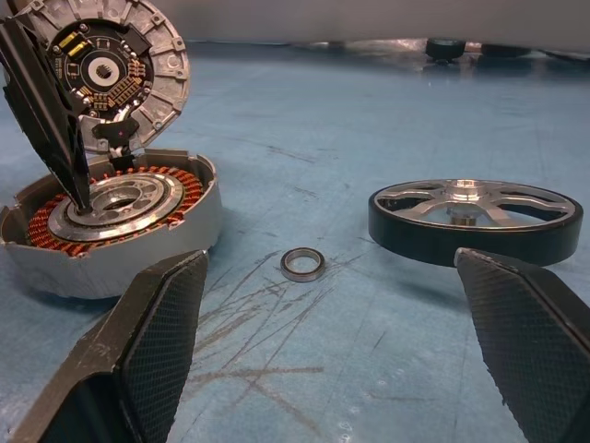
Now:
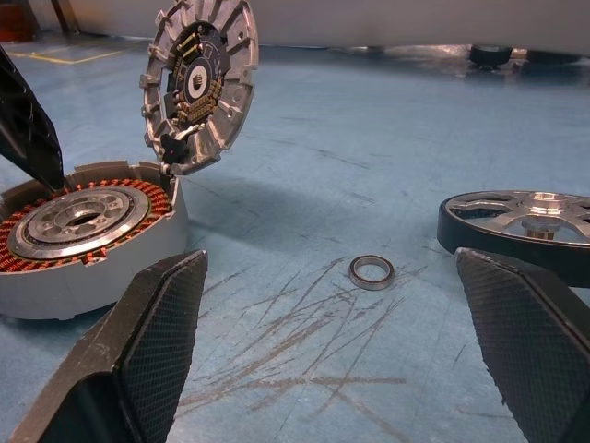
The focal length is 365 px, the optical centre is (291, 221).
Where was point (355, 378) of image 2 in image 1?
[273, 369]
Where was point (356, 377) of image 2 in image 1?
[274, 367]
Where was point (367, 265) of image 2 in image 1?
[300, 257]
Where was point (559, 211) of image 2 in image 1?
[477, 197]
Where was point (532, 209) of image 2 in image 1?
[453, 197]
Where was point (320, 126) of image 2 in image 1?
[272, 122]
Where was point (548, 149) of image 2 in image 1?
[490, 139]
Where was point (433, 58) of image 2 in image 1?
[392, 52]
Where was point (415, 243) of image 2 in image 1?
[350, 234]
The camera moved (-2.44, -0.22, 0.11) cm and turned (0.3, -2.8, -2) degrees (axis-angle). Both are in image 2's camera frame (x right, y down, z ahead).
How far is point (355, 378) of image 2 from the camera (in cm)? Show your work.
Match in image 1: (273, 369)
Lens distortion: small
Corrected for the turn = (273, 369) rotated by (-0.3, 2.8, 2) degrees = (286, 371)
Parallax in x = 286 - 355 = -69 px
Pixels from centre = 286 - 291 = -5 px
Depth = (focal length · move right - pixels from centre · move ahead) / parallax = (365 · (-2.44) - (-5) · 0.11) / (-69) = (-890.6 - (-0.55)) / (-69) = -890.05 / (-69) = 12.9 cm
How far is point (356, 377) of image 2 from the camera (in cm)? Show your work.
Match in image 1: (274, 367)
Lens distortion: small
Corrected for the turn = (274, 367) rotated by (-0.3, 2.8, 2) degrees = (287, 369)
Parallax in x = 287 - 356 = -69 px
Pixels from centre = 287 - 291 = -4 px
Depth = (focal length · move right - pixels from centre · move ahead) / parallax = (365 · (-2.44) - (-4) · 0.11) / (-69) = (-890.6 - (-0.44)) / (-69) = -890.16 / (-69) = 12.9 cm
